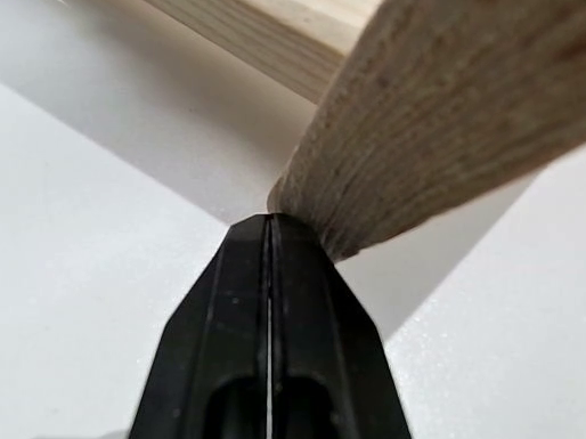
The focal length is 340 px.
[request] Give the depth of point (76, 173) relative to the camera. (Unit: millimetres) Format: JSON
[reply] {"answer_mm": 138}
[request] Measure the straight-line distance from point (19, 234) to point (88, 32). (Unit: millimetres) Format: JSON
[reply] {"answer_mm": 118}
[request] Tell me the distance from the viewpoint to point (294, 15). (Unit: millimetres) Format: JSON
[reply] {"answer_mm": 120}
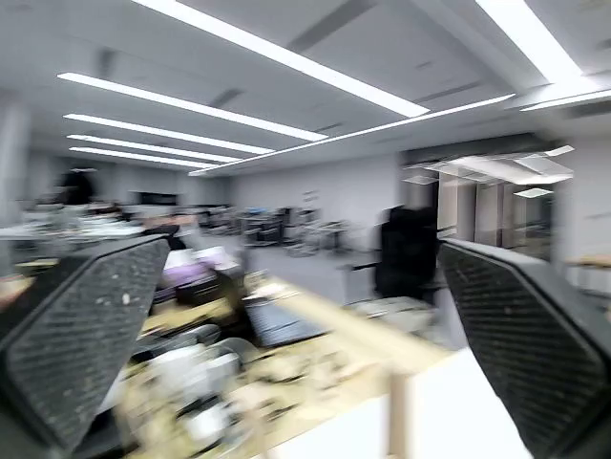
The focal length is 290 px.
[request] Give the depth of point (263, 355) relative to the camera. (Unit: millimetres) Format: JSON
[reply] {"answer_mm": 812}
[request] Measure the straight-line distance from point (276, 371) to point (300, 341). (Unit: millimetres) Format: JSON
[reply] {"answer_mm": 196}
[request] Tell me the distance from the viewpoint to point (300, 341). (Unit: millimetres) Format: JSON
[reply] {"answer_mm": 926}
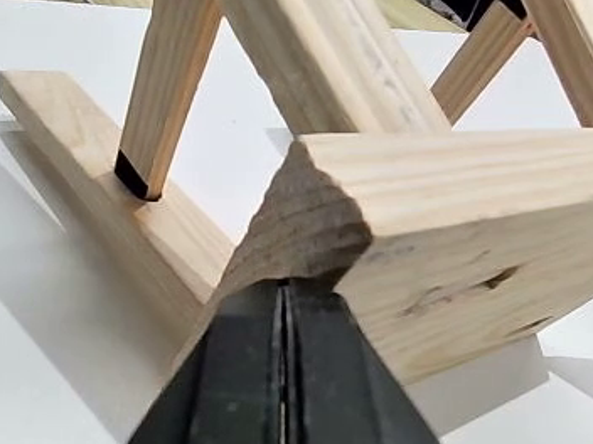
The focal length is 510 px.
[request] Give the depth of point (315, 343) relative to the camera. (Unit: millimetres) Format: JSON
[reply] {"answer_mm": 72}
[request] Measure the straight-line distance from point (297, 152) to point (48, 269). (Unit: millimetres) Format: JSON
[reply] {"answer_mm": 176}
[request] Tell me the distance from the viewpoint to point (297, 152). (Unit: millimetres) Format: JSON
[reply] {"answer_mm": 96}
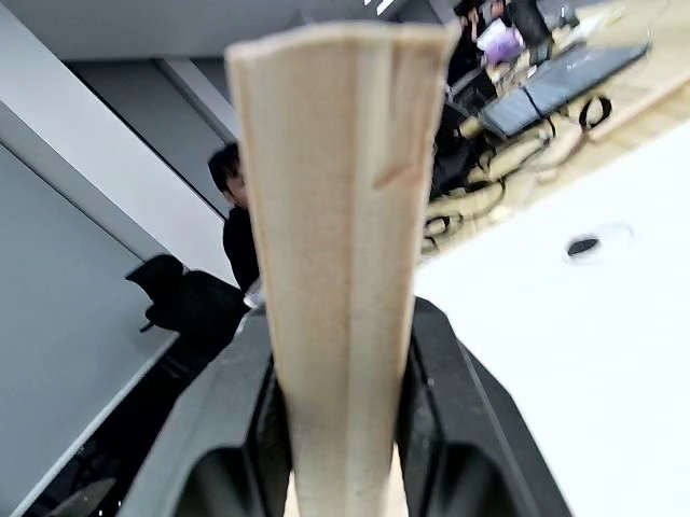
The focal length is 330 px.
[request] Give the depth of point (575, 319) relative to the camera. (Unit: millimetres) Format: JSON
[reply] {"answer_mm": 243}
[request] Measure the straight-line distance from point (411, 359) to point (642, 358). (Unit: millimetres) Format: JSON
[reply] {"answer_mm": 214}
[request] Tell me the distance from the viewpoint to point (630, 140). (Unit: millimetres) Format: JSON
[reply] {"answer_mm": 363}
